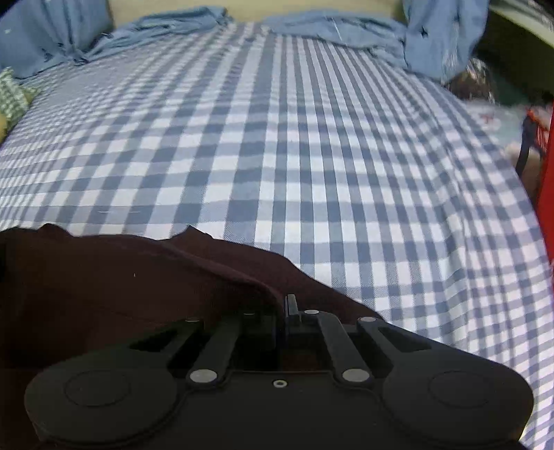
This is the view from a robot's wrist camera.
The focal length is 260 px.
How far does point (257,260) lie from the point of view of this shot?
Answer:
Close to 8.8 inches.
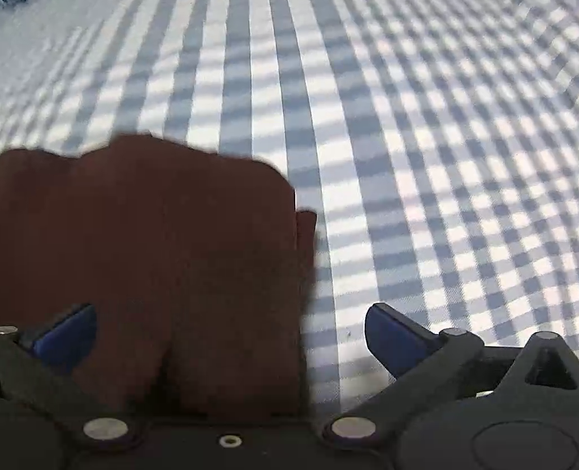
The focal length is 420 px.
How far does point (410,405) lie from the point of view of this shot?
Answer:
Close to 2.6 inches.
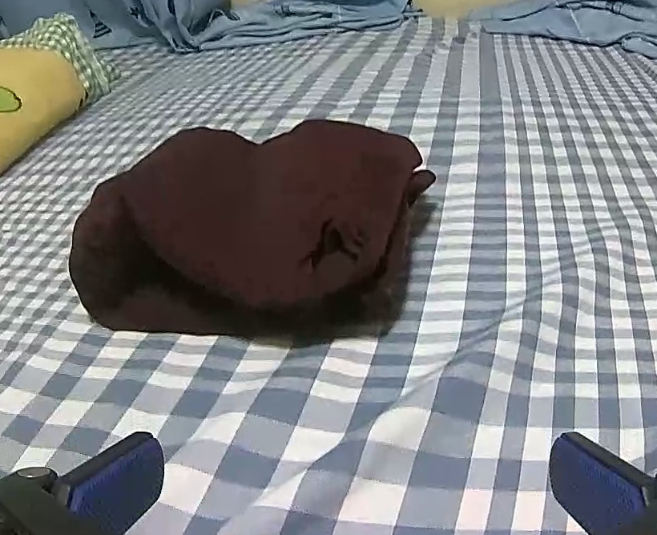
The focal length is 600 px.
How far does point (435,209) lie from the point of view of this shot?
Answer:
Close to 22.4 inches.
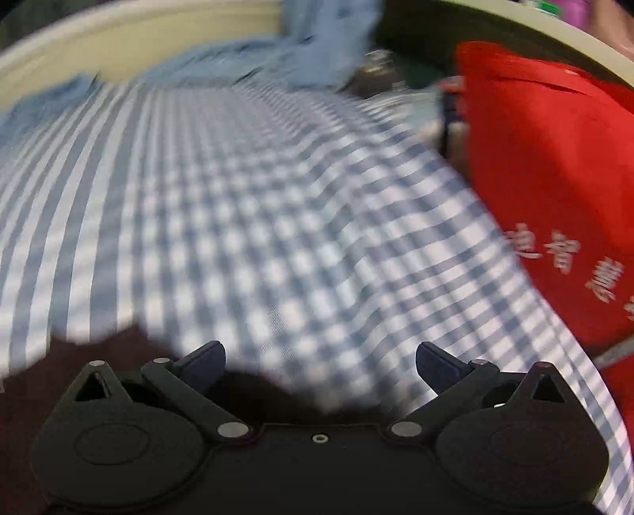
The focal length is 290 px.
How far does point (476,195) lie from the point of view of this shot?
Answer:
Close to 14.9 inches.
